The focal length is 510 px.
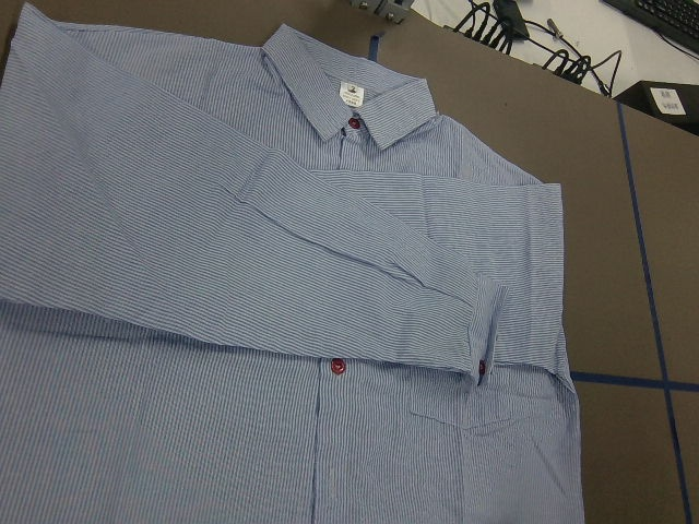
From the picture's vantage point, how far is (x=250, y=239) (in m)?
0.419

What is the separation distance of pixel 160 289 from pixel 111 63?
0.639 ft

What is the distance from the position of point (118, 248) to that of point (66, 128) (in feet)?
0.333

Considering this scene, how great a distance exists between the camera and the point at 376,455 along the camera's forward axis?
41.1 cm

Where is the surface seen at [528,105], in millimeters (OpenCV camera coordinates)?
(225, -202, 642)

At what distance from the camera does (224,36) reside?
0.470 m

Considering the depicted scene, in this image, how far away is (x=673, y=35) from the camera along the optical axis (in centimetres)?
110.3

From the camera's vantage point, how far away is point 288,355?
40.3 centimetres

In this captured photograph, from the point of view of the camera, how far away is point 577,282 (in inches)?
23.04

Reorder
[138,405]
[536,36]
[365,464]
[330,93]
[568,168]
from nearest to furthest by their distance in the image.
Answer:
[138,405], [365,464], [330,93], [568,168], [536,36]

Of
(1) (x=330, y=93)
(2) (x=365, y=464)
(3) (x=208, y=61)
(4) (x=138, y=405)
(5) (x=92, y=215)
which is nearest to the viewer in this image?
(4) (x=138, y=405)

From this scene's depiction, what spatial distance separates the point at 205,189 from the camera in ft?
1.359

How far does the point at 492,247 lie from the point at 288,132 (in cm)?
24.1

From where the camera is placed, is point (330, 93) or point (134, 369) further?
point (330, 93)

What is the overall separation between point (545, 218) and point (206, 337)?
15.70 inches

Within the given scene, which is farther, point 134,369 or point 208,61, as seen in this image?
point 208,61

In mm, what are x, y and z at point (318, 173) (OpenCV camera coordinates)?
(-29, -85, 469)

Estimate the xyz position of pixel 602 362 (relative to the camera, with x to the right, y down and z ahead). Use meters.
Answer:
(0.280, 0.109, 0.564)

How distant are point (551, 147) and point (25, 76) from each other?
0.558 m

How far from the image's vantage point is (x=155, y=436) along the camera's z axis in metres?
0.347

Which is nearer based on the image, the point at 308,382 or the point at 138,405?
the point at 138,405

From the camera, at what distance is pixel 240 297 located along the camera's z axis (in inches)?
15.67

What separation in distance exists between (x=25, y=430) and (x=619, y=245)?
64.5cm
